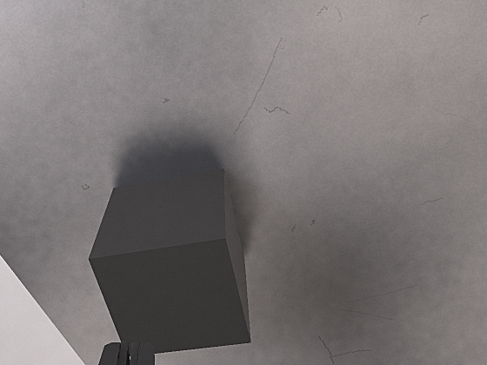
forward end effector travel left to the block: 5 centimeters.
tool tip to the point at <430, 93>: 13 centimeters.
end effector lateral offset to the point at <477, 126>: Right by 11 centimeters.
TCP to the point at <477, 126> along tool axis: 9 centimeters.
